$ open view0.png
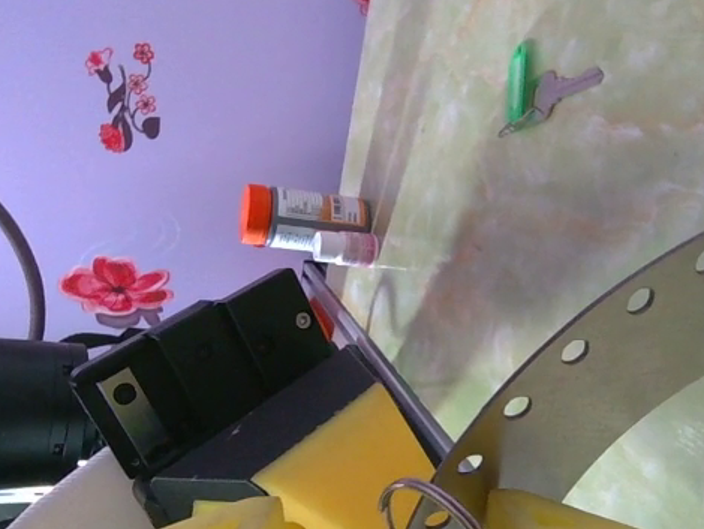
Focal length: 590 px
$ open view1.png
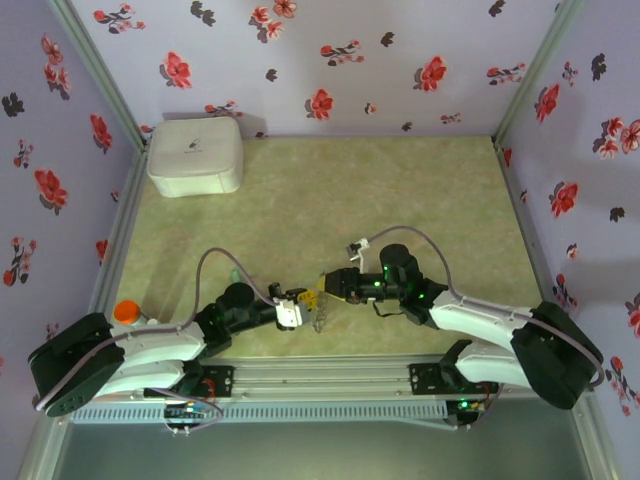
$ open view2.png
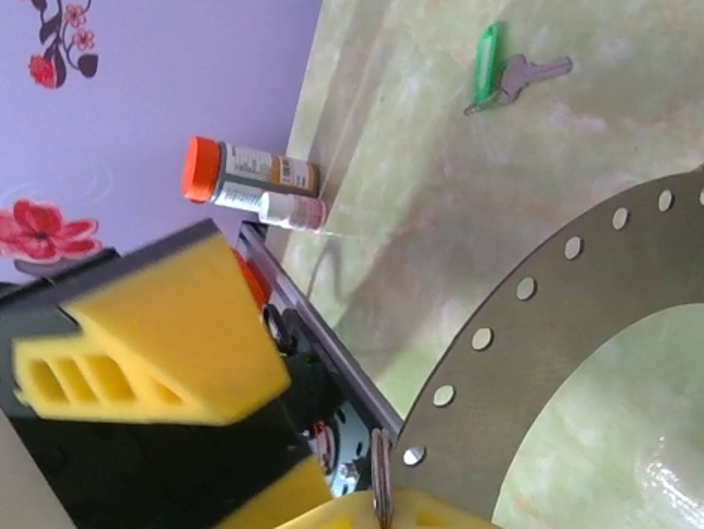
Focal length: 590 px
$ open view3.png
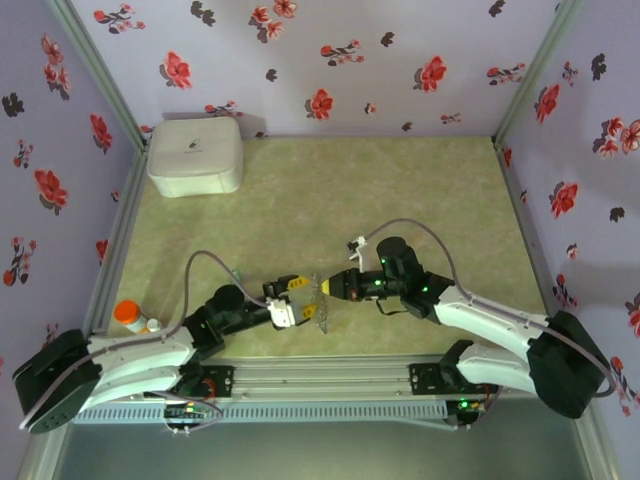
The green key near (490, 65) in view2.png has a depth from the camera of 313 millimetres.
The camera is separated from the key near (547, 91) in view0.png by 293 millimetres.
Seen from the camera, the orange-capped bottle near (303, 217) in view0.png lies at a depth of 498 millimetres.
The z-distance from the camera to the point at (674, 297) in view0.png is 81 millimetres.
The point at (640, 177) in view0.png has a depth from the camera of 230 millimetres.
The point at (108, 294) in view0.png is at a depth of 674 millimetres.
